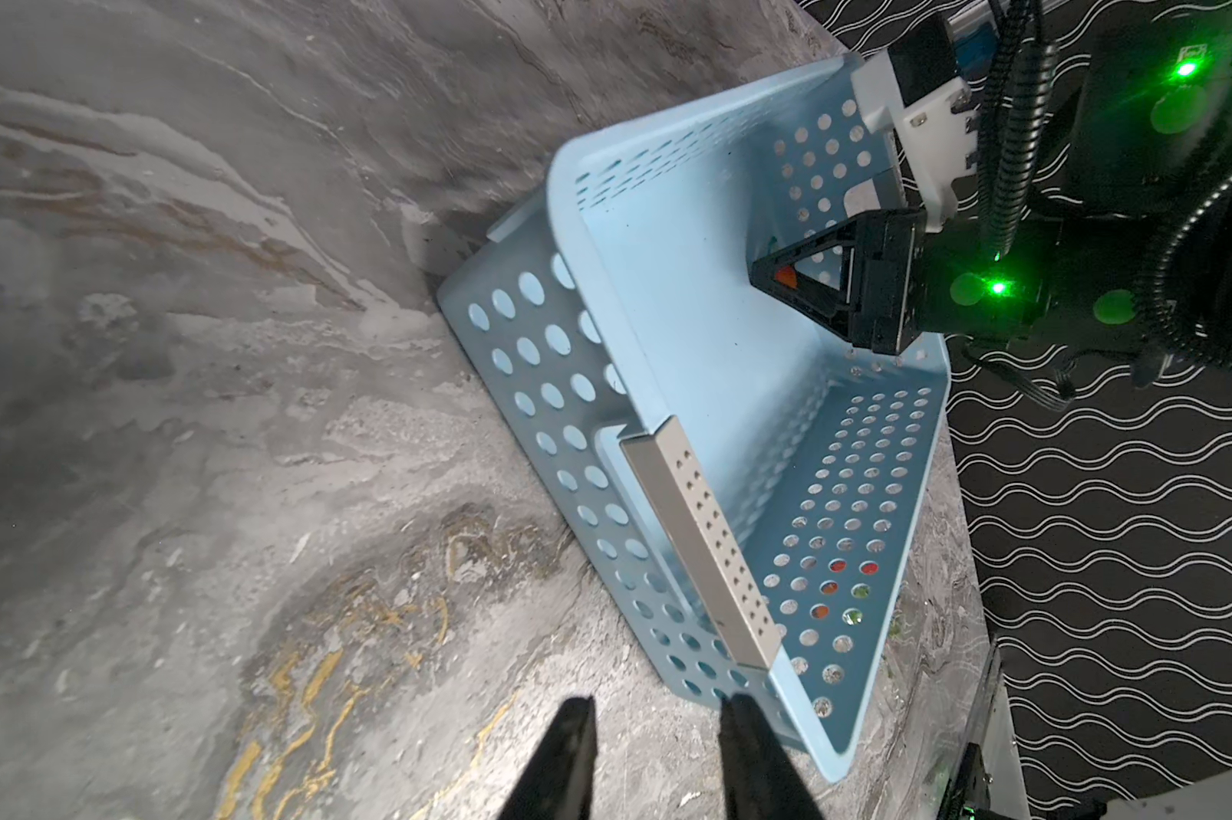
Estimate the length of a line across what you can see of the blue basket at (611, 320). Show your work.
Physical size ~ 20.8 cm
Opposite edges: (632, 121), (840, 777)
Size in pixels = sqrt((840 - 632)**2 + (777 - 121)**2) = 688 px
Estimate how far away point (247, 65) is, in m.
0.14
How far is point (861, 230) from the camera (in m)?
0.28
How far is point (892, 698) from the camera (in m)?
0.44
